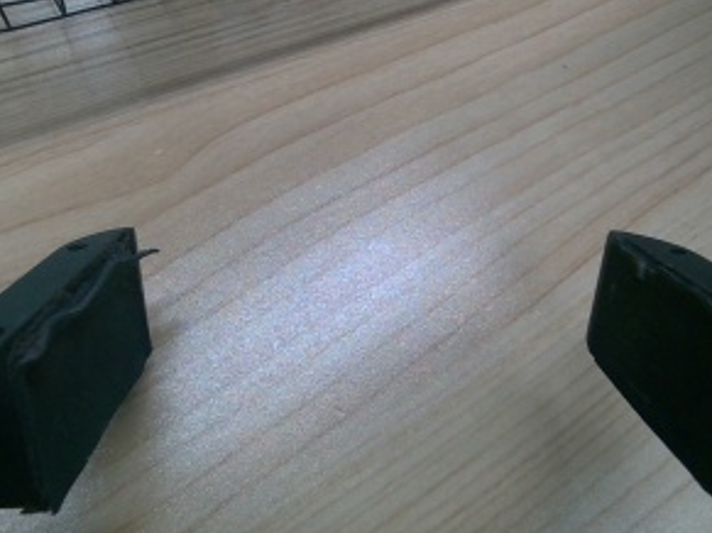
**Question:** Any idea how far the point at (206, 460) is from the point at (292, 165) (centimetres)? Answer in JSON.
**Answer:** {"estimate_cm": 7}

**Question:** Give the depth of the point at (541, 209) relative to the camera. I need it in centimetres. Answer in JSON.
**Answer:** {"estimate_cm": 14}

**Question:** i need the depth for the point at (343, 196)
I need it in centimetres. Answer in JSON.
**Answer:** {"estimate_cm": 13}

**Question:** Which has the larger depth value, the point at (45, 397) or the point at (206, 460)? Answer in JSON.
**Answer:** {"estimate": "point at (206, 460)"}

